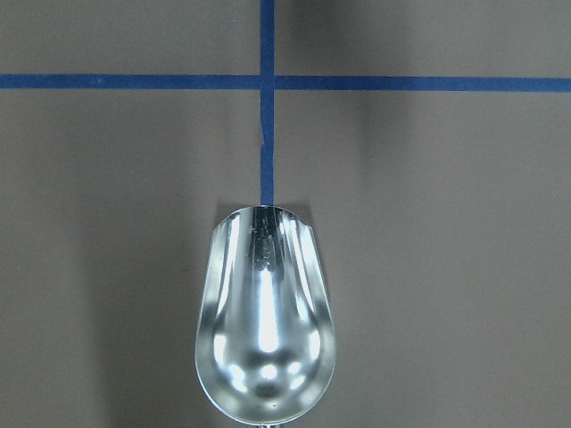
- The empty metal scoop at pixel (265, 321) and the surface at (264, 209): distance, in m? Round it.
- 0.08 metres
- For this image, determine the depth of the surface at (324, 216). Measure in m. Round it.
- 0.31 metres
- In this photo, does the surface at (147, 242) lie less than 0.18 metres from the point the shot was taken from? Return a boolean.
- false
